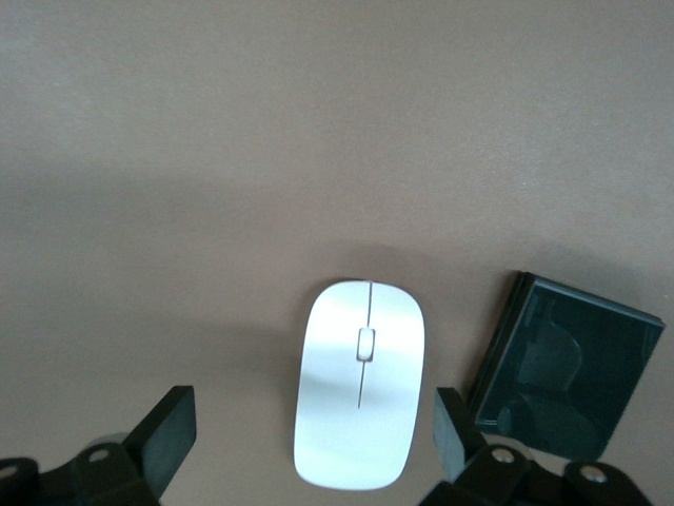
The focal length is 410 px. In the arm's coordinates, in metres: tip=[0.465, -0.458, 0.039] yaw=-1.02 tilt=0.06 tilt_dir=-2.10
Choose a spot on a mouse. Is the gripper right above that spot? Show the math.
Mouse: at (361, 368)
Where the gripper would land: (316, 389)
Gap right in the picture ≈ 0.021 m
Gap up in the picture ≈ 0.011 m
Picture right, in the arm's axes = (cos(yaw), sin(yaw)) = (cos(-1.02), sin(-1.02)) = (0.523, -0.852)
Picture up, in the arm's axes = (-sin(yaw), cos(yaw)) = (0.852, 0.523)
Move = gap right × picture right + gap up × picture up = 0.021 × (0.523, -0.852) + 0.011 × (0.852, 0.523) = (0.020, -0.012) m
Target = tip + move = (0.465, -0.458) + (0.020, -0.012) = (0.485, -0.470) m
Distance to move = √(0.020² + (-0.012)²) = 0.023 m
Lined up (within 0.02 m)? 0.023 ≥ 0.02, so no
